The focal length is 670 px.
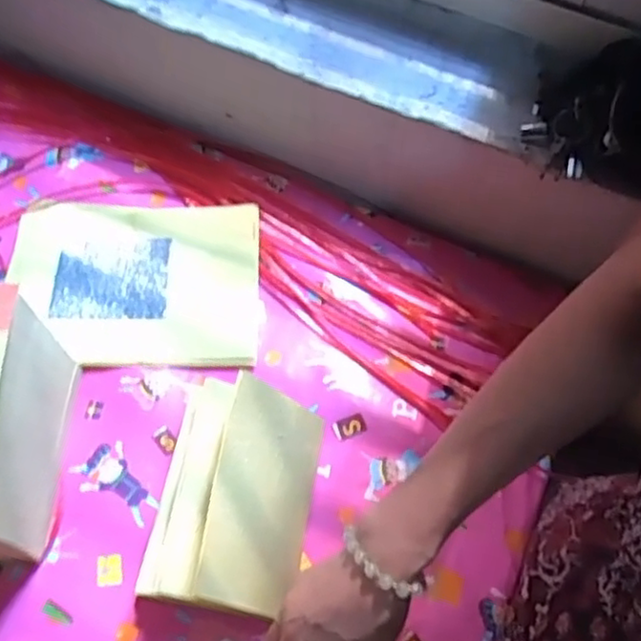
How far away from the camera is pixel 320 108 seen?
0.63 m

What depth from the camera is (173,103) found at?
27.77 inches

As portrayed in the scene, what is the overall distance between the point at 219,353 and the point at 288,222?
152 millimetres

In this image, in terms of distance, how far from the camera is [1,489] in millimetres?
448

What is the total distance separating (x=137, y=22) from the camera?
2.092 feet

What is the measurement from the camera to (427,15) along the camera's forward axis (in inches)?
24.30

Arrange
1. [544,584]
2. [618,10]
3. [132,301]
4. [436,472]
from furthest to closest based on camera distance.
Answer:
1. [132,301]
2. [618,10]
3. [544,584]
4. [436,472]

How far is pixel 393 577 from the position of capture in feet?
1.33

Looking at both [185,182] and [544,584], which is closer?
[544,584]

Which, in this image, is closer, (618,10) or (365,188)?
(618,10)

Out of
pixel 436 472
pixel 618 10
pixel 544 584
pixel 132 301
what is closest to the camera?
pixel 436 472

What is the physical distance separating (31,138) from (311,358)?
0.39 metres

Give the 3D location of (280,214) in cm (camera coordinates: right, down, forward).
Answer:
(-4.0, -10.6, 67.2)

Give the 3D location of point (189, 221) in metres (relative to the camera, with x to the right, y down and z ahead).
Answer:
(-0.130, -0.099, 0.670)

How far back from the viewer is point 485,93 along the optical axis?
0.59 m

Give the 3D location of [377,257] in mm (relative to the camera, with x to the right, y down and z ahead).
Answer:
(57, -62, 665)

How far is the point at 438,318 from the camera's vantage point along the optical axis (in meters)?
0.64

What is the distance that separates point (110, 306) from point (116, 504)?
0.18 m

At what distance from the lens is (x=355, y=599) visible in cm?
41.8

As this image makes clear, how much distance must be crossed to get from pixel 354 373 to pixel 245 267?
148mm

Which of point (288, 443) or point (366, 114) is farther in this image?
point (366, 114)

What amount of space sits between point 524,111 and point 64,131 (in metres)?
0.47

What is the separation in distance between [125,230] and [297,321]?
196 mm
